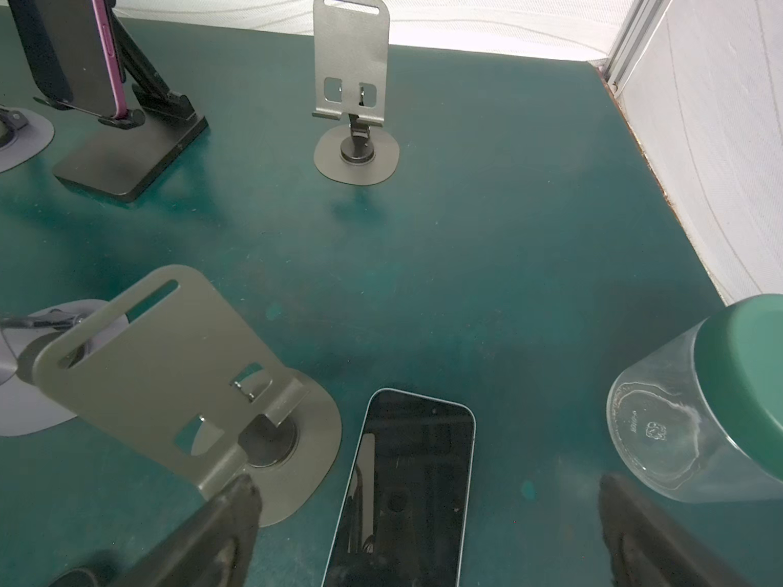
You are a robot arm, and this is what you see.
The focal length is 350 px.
> I need to know which of the green-lidded jar at 762,408 and the grey stand at 162,382 is closer to the gripper fingertips. Answer in JSON.
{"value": "grey stand"}
> how far r the fingers from the black stand at 124,158
I need it in millimeters. Answer in JSON.
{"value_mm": 377}
> In the wrist camera image, does the gripper need to move up or down to point straight at the phone at 394,561? Answer in JSON.
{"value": "down"}
> What left-right shift would put the TCP in line with the phone at 394,561 (millimeters)? Answer in JSON. Use signs: + is right.
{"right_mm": -17}
> How much does the wrist need to advance for the fingertips to be even with the phone at 394,561 (millimeters)? Answer in JSON.
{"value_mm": 47}
